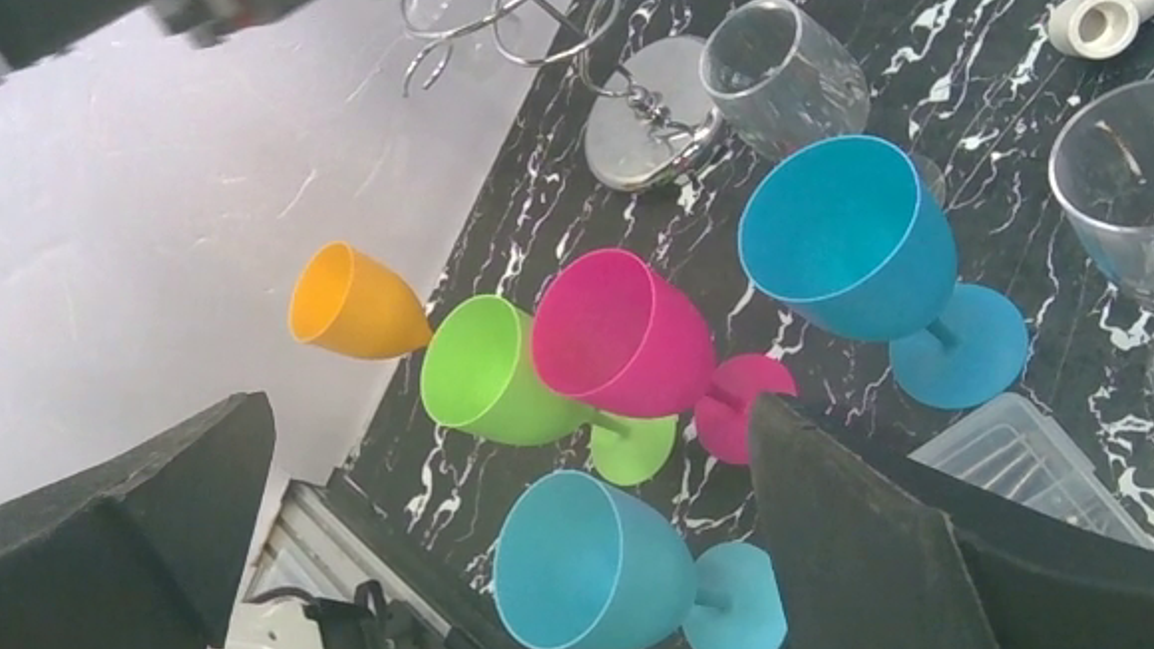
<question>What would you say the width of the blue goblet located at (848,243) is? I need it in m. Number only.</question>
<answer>0.069</answer>
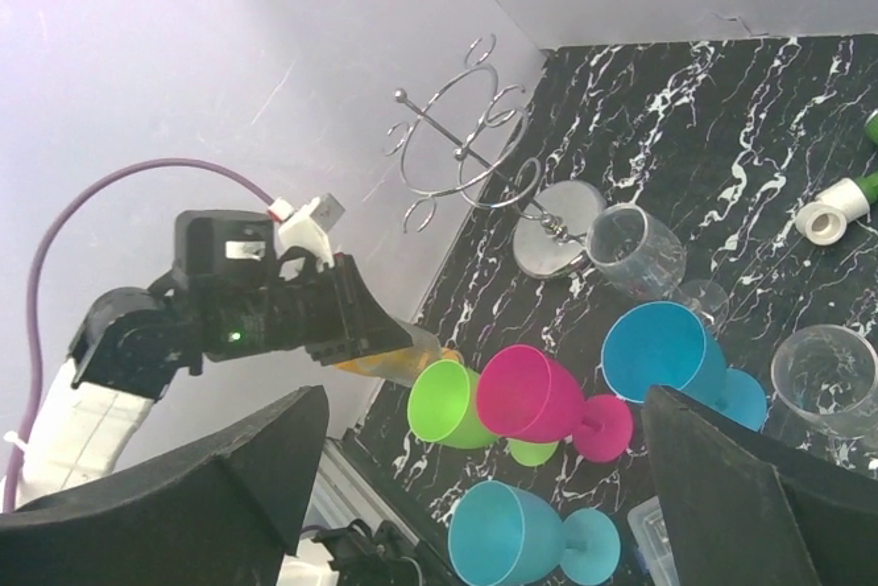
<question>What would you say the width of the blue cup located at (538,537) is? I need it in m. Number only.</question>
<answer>0.068</answer>
